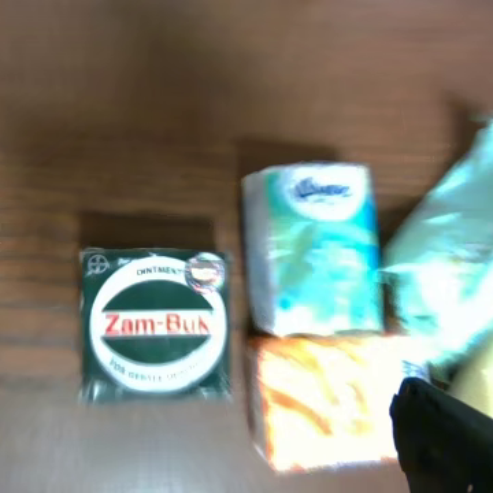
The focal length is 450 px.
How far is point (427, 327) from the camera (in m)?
0.20
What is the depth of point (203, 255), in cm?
18.8
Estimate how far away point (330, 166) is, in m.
0.19
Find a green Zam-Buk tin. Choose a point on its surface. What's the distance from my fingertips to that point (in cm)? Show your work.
Where the fingertips would meet: pixel (180, 404), depth ≈ 9.5 cm
Green Zam-Buk tin: pixel (155, 303), depth ≈ 18.4 cm
Ahead = object depth − fingertip depth = 18.4 − 9.5 = 8.9 cm
Right of the fingertips ≈ -1.1 cm
Down from the fingertips ≈ -1.1 cm
Straight-line distance = √(ahead² + right² + down²) = √(8.9² + (-1.1)² + (-1.1)²) = 9.0 cm
